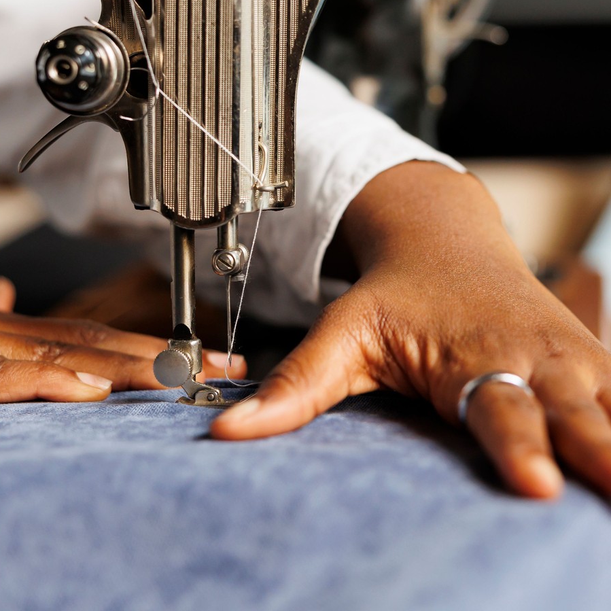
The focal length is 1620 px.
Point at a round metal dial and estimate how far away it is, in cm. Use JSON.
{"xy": [81, 71], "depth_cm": 45.0}
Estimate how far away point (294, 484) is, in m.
0.396
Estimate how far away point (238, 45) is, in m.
0.473
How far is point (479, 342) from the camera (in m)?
0.450
